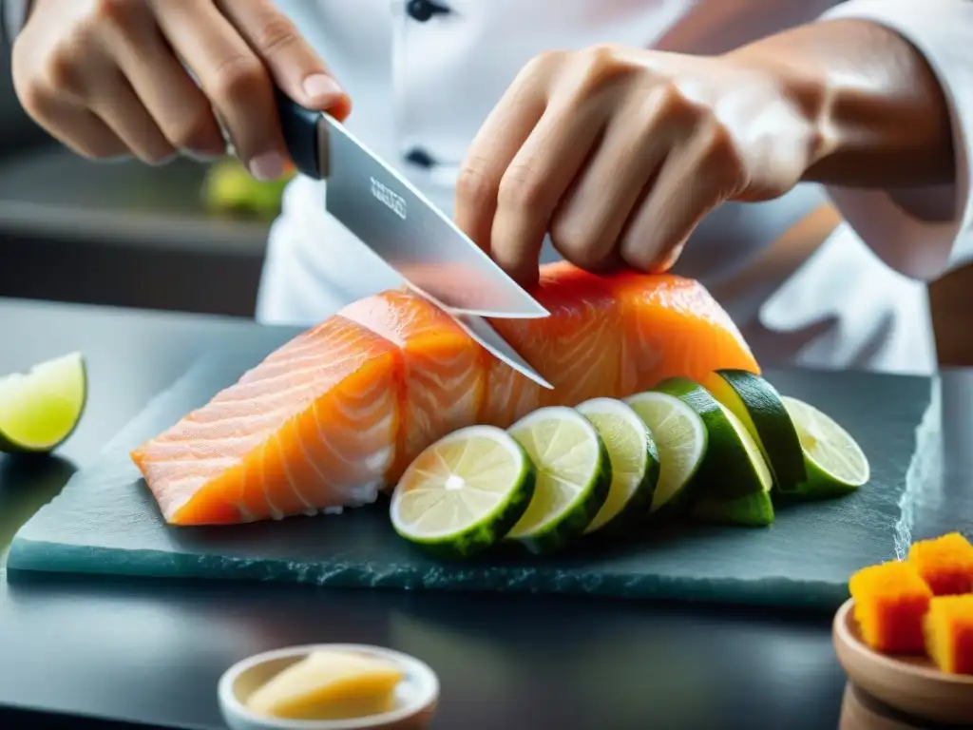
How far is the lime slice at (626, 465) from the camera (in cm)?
85.4
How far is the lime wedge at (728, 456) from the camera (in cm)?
87.1
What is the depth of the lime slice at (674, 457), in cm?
86.8
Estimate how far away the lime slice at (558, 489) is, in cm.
84.4
